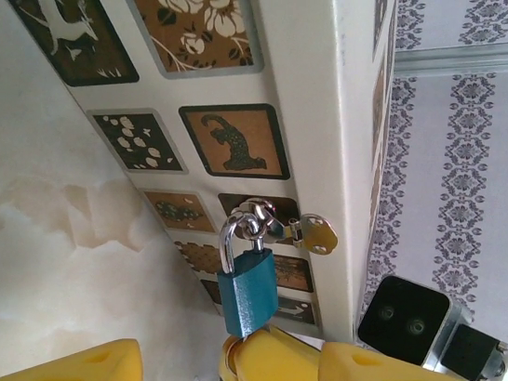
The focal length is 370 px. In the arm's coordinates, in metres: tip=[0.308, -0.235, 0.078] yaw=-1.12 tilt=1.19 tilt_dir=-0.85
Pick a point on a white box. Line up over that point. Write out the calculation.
White box: pixel (308, 93)
Where the gripper would land: (52, 315)
Error right in the picture: about 0.006 m
Error up in the picture: about 0.065 m
Picture right, in the arm's axes = (cos(yaw), sin(yaw)) = (cos(-1.12), sin(-1.12)) = (0.436, -0.900)
Picture up, in the arm's axes = (-sin(yaw), cos(yaw)) = (0.900, 0.436)
Move = error right * picture right + error up * picture up = 0.006 * (0.436, -0.900) + 0.065 * (0.900, 0.436) = (0.061, 0.023) m
New position = tip + move = (0.308, -0.235) + (0.061, 0.023) = (0.369, -0.212) m
Length of the move = sqrt(0.061^2 + 0.023^2) = 0.065 m
Lined up before the move (within 0.02 m)? 0.065 >= 0.02, so no
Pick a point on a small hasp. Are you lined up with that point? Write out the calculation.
Small hasp: pixel (313, 233)
Where the gripper would land: (52, 315)
Error right in the picture: about 0.038 m
Error up in the picture: about 0.026 m
Picture right, in the arm's axes = (cos(yaw), sin(yaw)) = (cos(-1.12), sin(-1.12)) = (0.436, -0.900)
Picture up, in the arm's axes = (-sin(yaw), cos(yaw)) = (0.900, 0.436)
Move = error right * picture right + error up * picture up = 0.038 * (0.436, -0.900) + 0.026 * (0.900, 0.436) = (0.040, -0.023) m
New position = tip + move = (0.308, -0.235) + (0.040, -0.023) = (0.348, -0.258) m
Length of the move = sqrt(0.040^2 + (-0.023)^2) = 0.046 m
Lined up (within 0.02 m)? 0.046 >= 0.02, so no
